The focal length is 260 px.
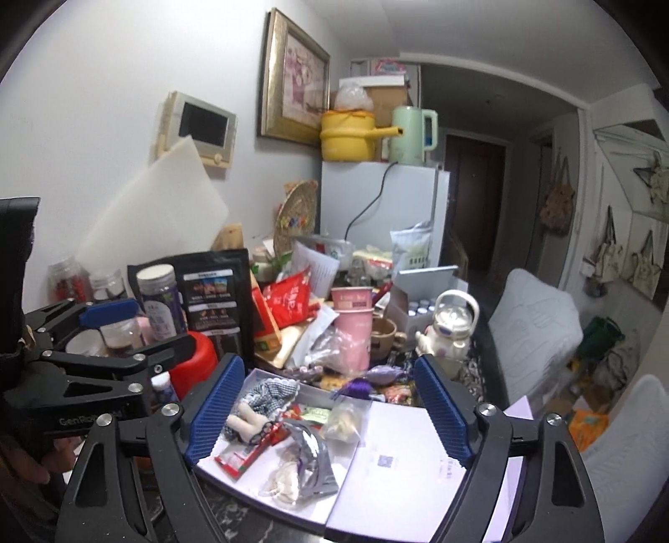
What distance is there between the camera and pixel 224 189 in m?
0.619

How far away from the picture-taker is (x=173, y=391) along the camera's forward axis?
30.3 cm

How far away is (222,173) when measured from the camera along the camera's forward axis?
597mm

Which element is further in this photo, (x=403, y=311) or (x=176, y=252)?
(x=403, y=311)

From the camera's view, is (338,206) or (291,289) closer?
(291,289)

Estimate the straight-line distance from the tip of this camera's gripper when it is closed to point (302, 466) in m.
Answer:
0.261

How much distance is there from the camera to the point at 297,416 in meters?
0.382

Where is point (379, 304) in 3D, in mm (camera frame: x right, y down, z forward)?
(136, 53, 689)

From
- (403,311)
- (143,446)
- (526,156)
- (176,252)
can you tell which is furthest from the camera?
(526,156)

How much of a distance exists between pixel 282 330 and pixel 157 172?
42.1 centimetres

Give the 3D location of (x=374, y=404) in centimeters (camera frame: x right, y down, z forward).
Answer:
(7.3, 19.4, 37.9)

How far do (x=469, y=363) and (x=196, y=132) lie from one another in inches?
33.08

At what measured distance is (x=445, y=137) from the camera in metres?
2.998

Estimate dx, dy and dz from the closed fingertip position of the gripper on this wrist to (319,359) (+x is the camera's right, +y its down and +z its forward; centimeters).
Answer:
(-1.7, 8.6, 27.8)

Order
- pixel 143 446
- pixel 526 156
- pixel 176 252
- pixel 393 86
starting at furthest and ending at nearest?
1. pixel 526 156
2. pixel 393 86
3. pixel 176 252
4. pixel 143 446

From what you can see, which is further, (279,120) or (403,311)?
(279,120)

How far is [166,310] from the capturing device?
308mm

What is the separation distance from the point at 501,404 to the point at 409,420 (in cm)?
26.8

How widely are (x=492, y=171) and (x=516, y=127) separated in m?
0.992

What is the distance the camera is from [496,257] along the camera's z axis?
320.3cm

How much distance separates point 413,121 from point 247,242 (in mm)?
756

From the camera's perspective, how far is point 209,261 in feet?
1.290

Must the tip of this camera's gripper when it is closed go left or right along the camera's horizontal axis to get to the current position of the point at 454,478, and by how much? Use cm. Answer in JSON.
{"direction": "right", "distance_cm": 16.0}

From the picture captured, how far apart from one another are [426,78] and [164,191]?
2119 mm

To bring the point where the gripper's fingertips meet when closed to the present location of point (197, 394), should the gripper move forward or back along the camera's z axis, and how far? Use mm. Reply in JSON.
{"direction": "back", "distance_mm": 40}

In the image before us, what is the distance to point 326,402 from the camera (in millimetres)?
413

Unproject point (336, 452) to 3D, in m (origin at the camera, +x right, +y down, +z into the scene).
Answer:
(0.012, 0.263, 0.343)
